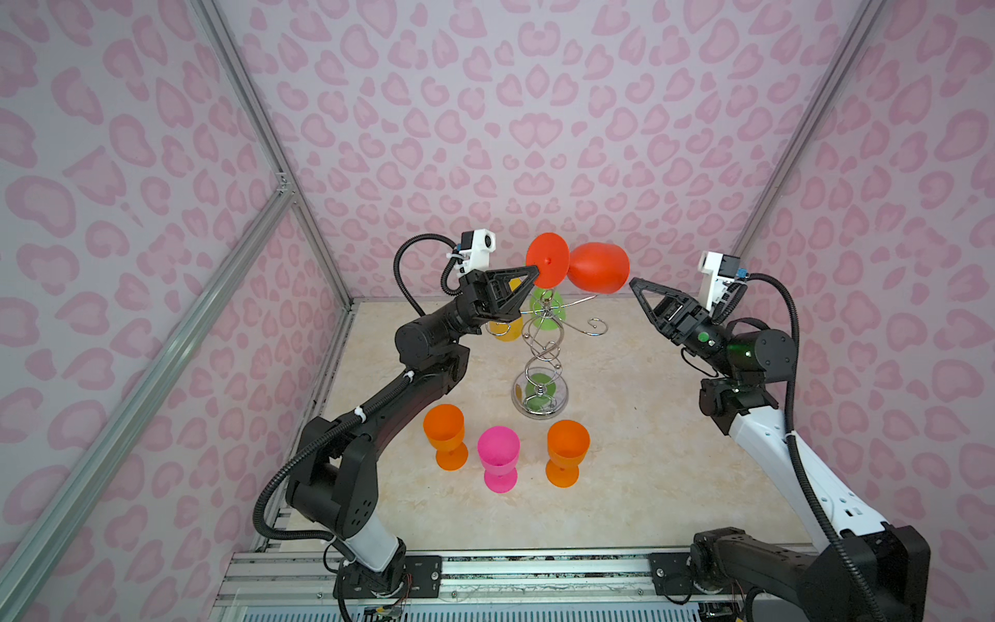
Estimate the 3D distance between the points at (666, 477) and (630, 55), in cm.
89.9
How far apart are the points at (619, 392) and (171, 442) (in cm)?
92.8
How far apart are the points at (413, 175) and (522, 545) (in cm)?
87.6
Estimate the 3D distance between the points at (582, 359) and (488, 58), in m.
0.74
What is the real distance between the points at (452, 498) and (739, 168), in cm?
103.5
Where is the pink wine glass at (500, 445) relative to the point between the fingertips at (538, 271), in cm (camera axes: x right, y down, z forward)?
-6.0, 31.1, 23.2
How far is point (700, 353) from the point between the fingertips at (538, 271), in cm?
27.7
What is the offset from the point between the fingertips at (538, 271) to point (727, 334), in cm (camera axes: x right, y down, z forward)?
28.3, 8.8, 3.2
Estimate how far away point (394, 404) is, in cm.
52.2
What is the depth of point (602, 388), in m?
1.02
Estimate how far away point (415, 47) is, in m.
0.77
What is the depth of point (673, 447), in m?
0.92
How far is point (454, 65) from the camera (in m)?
0.79
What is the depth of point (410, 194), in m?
0.99
